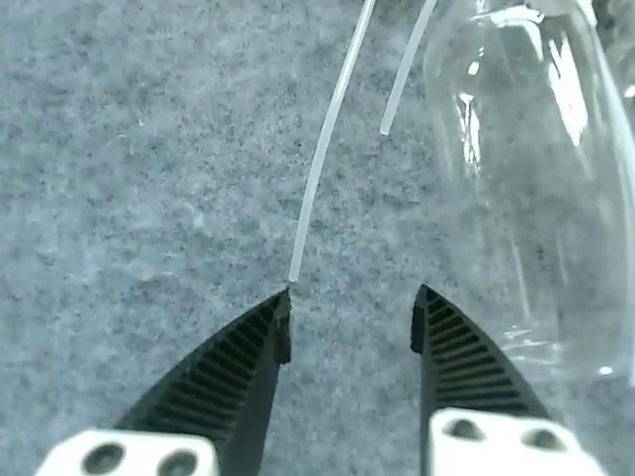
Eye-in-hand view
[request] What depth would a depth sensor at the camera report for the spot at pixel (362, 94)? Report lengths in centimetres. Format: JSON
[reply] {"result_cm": 14.0}
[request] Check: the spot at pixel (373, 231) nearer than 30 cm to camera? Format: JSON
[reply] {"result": true}
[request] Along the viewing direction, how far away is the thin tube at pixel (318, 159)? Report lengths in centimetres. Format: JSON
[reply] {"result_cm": 13.9}
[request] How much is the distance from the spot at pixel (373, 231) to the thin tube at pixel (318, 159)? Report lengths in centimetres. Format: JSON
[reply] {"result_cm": 2.8}
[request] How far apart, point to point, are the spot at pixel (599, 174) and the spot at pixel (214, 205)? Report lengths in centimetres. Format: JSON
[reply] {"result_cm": 11.6}
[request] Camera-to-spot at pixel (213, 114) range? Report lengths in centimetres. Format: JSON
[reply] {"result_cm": 14.3}
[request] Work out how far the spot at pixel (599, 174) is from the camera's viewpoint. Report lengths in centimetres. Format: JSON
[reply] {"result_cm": 13.2}
